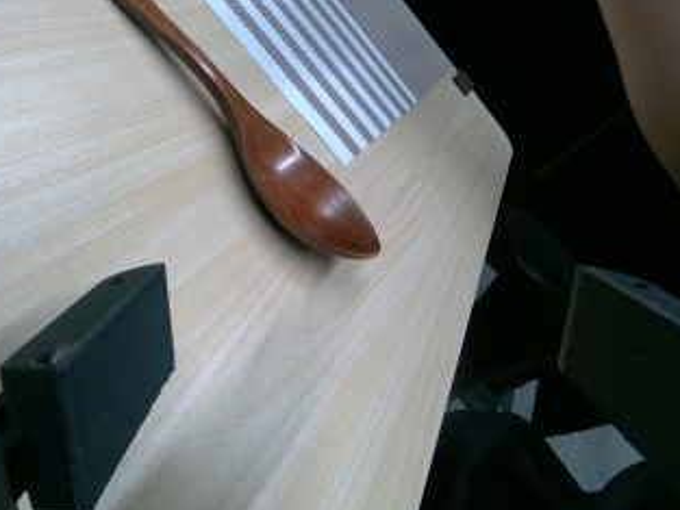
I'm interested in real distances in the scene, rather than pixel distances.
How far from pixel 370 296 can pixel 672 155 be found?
259 millimetres

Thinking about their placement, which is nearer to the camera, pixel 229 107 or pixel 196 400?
pixel 196 400

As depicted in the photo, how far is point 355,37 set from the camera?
1.055ft

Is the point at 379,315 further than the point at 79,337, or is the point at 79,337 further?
the point at 379,315

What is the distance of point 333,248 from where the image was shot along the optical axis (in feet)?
0.56

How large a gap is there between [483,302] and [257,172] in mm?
362

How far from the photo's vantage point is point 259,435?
0.13 metres

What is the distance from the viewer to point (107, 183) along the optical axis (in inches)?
5.22

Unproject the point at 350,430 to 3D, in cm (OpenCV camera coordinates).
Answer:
(0.3, 5.6, 15.1)

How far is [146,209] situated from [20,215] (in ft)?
0.11

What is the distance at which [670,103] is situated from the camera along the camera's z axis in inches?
11.89

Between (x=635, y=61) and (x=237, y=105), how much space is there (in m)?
0.27

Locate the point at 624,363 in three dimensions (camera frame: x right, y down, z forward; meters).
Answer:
(0.050, 0.019, 0.085)

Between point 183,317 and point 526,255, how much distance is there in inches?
12.42

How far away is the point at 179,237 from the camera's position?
141mm

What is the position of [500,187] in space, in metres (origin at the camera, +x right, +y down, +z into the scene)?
(0.130, -0.055, 0.387)

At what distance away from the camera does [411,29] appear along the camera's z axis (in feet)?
1.42

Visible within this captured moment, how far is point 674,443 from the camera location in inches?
2.92

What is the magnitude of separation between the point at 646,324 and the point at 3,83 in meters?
0.16

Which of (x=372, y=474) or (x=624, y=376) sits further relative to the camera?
(x=372, y=474)

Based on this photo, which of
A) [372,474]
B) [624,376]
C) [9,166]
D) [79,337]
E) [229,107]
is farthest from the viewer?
[229,107]

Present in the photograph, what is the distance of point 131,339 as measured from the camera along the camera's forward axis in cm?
7.5

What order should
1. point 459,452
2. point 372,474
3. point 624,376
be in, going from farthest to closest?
point 459,452
point 372,474
point 624,376
